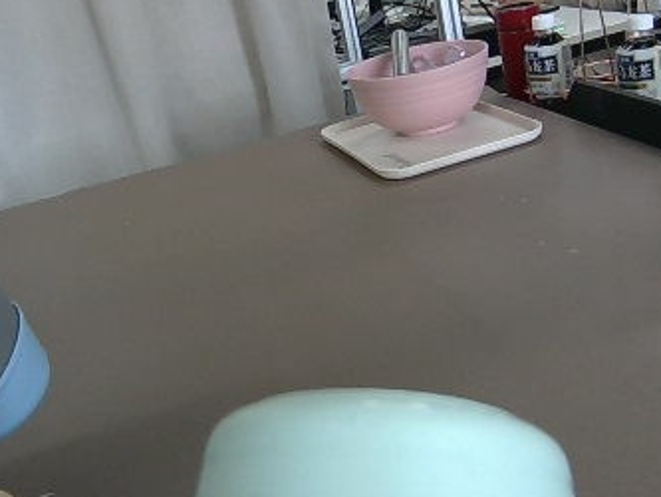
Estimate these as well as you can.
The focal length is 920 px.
1. Given 100 cm, is the point at (350, 319) nearer the camera than that?
A) Yes
B) No
A
2. For this image, determine the depth of the point at (572, 90).
A) 180.7 cm
B) 77.1 cm
C) 50.4 cm
D) 118.1 cm
D
3. Verify: the point at (574, 257) has smaller depth from the camera than the point at (245, 58).
A) Yes
B) No
A
4. The point at (203, 50) — depth?
A) 365.4 cm
B) 194.4 cm
B
5. Determine the distance from the point at (245, 58) to the point at (203, 50).
A) 20.3 cm
B) 4.4 cm
C) 9.4 cm
C
6. Which lies at the greater depth: the point at (380, 412) or the point at (429, 217)?
A) the point at (380, 412)
B) the point at (429, 217)
B
